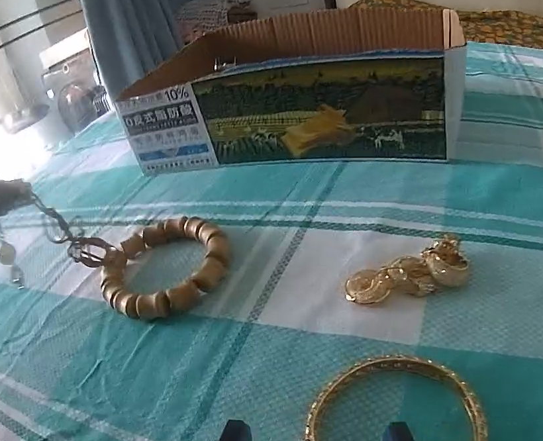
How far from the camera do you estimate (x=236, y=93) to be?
299 millimetres

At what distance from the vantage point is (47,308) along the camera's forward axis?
0.250m

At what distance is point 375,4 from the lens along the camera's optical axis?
6.227ft

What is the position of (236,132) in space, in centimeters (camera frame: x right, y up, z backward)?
(-2.9, 7.2, -32.1)

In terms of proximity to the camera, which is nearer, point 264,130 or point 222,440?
point 222,440

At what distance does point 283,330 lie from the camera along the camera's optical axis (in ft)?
0.604

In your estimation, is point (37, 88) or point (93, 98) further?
point (37, 88)

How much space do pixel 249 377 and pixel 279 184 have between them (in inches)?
6.45

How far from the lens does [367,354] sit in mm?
162

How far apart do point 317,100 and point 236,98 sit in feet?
0.202

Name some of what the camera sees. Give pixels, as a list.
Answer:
- gold bangle (311, 436)

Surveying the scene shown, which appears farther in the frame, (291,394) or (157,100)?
(157,100)

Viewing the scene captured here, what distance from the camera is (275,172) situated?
12.48 inches

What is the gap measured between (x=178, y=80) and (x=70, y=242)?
0.731ft

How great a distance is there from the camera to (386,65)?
25.1 centimetres

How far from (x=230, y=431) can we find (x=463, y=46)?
0.274m

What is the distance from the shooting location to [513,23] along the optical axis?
1652 mm

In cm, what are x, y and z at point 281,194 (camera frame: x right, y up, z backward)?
(0.7, 1.9, -28.8)
